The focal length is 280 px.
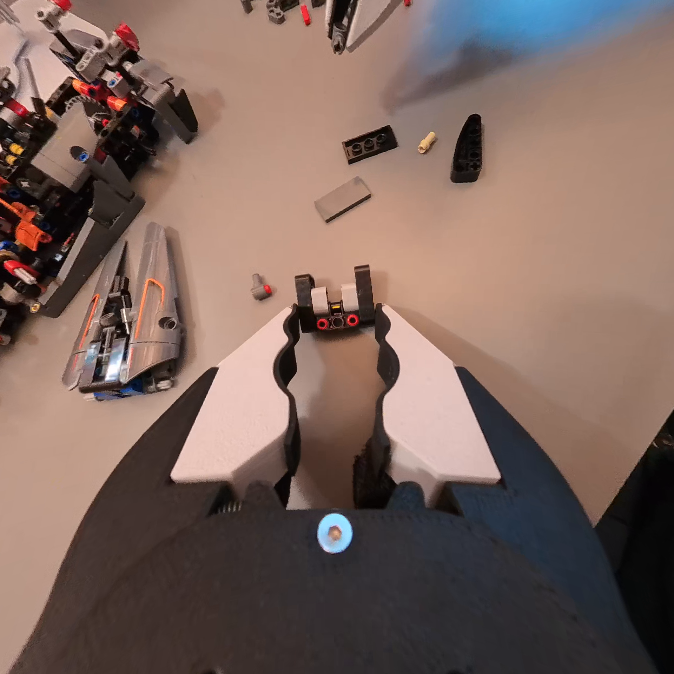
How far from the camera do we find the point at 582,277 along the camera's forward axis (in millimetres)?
142

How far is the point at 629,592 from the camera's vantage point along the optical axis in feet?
0.393

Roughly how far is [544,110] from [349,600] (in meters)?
0.243

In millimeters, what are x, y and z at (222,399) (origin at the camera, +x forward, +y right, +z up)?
(80, -33, -18)

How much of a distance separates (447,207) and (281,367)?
0.445 ft

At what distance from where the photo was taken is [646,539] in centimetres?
11.9

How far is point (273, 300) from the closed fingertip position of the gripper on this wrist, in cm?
4.2

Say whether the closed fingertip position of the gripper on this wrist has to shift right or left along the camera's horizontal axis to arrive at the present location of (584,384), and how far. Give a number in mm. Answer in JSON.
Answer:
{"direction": "right", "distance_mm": 115}

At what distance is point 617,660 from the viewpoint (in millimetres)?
40

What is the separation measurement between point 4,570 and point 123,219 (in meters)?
0.220

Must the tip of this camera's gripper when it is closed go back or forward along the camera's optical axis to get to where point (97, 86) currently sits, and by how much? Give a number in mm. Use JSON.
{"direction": "forward", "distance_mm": 52}

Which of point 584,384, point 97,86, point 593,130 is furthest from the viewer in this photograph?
point 97,86

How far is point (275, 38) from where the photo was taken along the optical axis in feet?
0.712

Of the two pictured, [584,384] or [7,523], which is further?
[7,523]

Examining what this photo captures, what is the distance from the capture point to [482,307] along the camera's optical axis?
147 millimetres

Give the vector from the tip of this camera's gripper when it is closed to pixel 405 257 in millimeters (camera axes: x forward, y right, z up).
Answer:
(9, 39, 29)

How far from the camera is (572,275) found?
14.3cm

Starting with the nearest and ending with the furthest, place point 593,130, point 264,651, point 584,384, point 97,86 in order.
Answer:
point 264,651, point 584,384, point 593,130, point 97,86

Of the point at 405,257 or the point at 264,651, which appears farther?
the point at 405,257

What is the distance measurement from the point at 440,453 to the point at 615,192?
179 mm

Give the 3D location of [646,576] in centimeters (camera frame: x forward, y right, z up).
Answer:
(11.8, 12.9, -10.0)

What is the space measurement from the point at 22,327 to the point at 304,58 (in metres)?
0.277

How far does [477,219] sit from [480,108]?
0.076 meters

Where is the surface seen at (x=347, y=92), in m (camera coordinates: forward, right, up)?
(0.194, 0.007, 0.167)

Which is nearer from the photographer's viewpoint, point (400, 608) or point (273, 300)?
point (400, 608)

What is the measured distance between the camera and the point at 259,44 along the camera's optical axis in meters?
0.218

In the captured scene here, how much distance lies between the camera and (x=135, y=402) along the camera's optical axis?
0.169 meters
